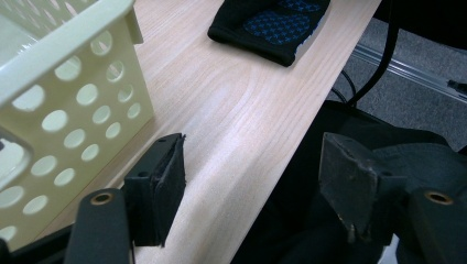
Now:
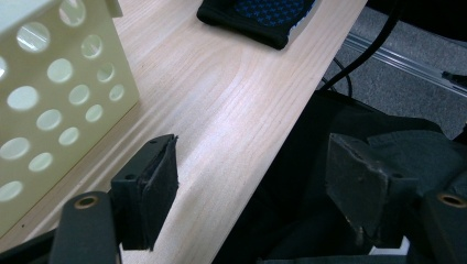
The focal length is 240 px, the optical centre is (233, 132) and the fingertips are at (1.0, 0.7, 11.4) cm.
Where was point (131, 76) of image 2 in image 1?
[147, 95]
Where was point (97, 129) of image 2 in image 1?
[115, 144]
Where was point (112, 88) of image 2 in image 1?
[131, 107]
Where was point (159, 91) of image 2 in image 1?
[172, 107]
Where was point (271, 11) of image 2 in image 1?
[279, 30]
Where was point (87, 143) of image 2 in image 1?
[106, 158]
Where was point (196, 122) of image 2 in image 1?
[207, 138]
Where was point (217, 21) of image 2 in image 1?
[227, 39]
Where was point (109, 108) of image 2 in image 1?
[127, 125]
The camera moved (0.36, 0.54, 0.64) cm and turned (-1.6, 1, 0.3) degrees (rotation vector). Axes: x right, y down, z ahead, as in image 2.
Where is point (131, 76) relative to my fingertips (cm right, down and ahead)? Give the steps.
Match in image 1: (147, 95)
Lens distortion: small
Without the rotation = (147, 95) rotated by (1.6, -1, -0.3) degrees = (142, 88)
Shift in y = 88 - 76 = 12 px
Pixels from centre = 88 - 132 = -44 px
Depth = (focal length · move down - pixels from centre · move ahead) / shift = (240 · 0.54 - (-44) · 0.64) / 12 = (129.6 - (-28.16)) / 12 = 157.76 / 12 = 13.1 cm
Right of the camera = (x - centre x) · depth / focal length = (131 - 233) · 13.1 / 240 = -5.6 cm
Down from the camera = (y - centre y) · depth / focal length = (76 - 132) · 13.1 / 240 = -3.1 cm
From the fingertips = (right, down, depth) - fingertips = (-5.6, -3.1, 13.1) - (1.0, 0.7, 11.4) = (-6.6, -3.8, 1.7) cm
Is that point where the fingertips would close? no
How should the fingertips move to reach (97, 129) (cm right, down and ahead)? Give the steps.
Match in image 1: (115, 144)
Lens distortion: small
Without the rotation = (115, 144) rotated by (1.6, -1, -0.3) degrees = (110, 138)
Shift in x = 110 - 97 = 13 px
Pixels from centre = 110 - 233 = -123 px
Depth = (focal length · move right - pixels from centre · move ahead) / shift = (240 · 0.36 - (-123) · 0.64) / 13 = (86.4 - (-78.72)) / 13 = 165.12 / 13 = 12.7 cm
Right of the camera = (x - centre x) · depth / focal length = (97 - 233) · 12.7 / 240 = -7.2 cm
Down from the camera = (y - centre y) · depth / focal length = (129 - 132) · 12.7 / 240 = -0.2 cm
From the fingertips = (right, down, depth) - fingertips = (-7.2, -0.2, 12.7) - (1.0, 0.7, 11.4) = (-8.2, -0.9, 1.3) cm
Is that point where the fingertips would close? no
